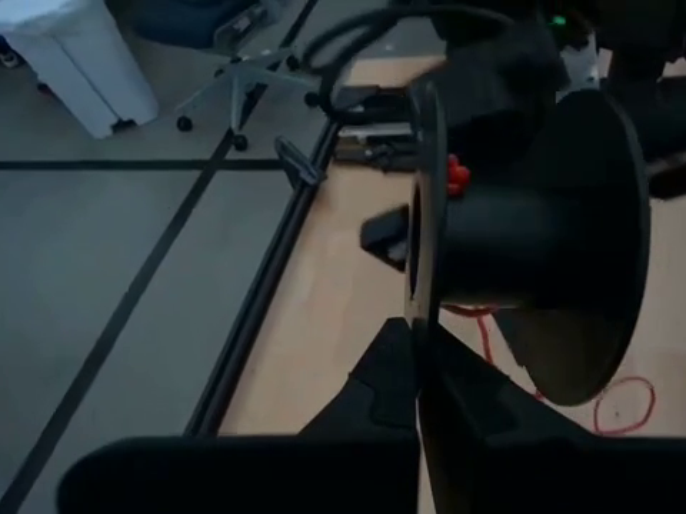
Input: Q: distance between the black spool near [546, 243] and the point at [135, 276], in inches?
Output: approximately 69.6 inches
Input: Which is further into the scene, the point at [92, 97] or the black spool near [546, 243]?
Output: the point at [92, 97]
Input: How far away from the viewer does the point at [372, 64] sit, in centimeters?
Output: approximately 72.6 centimeters
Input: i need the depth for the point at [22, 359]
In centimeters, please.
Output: approximately 158.7 centimeters
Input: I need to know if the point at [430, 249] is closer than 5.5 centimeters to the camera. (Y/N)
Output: N
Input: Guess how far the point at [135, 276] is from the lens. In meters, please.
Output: approximately 1.690 meters
